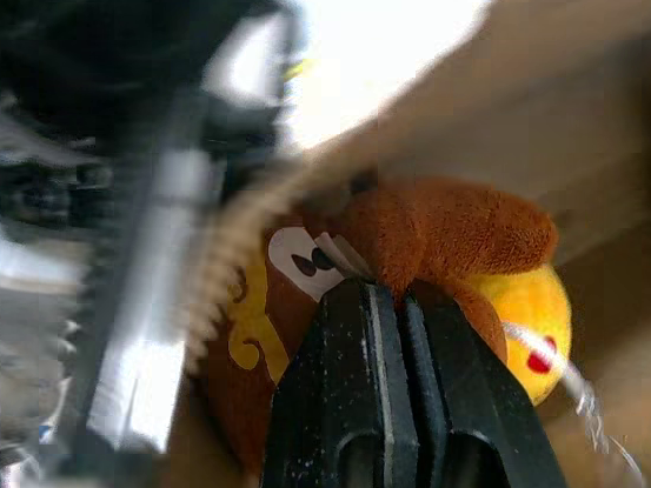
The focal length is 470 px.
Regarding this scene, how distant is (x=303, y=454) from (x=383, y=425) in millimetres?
11

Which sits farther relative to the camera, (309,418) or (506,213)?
(506,213)

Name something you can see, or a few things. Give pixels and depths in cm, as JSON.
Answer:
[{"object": "reddish-brown bear plush", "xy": [427, 235], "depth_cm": 9.9}, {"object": "yellow ball plush", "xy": [530, 306], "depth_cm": 11.1}]

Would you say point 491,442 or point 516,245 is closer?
point 491,442

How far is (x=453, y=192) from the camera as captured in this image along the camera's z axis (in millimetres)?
105

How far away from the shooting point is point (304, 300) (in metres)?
0.096

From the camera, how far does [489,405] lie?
6.3 centimetres

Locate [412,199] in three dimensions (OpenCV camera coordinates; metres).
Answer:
(0.019, -0.010, 0.103)

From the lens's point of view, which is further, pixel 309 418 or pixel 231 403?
pixel 231 403

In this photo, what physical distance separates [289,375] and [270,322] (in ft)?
0.101

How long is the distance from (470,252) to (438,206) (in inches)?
0.49

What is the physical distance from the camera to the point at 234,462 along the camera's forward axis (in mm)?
109

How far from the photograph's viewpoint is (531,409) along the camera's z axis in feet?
0.210

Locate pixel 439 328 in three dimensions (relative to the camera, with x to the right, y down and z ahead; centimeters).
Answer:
(1.9, 1.4, 7.6)

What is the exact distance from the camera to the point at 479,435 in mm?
60

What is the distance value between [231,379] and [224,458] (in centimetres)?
2.1

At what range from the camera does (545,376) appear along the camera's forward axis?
0.383ft

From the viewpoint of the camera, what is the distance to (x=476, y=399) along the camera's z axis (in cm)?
6.4
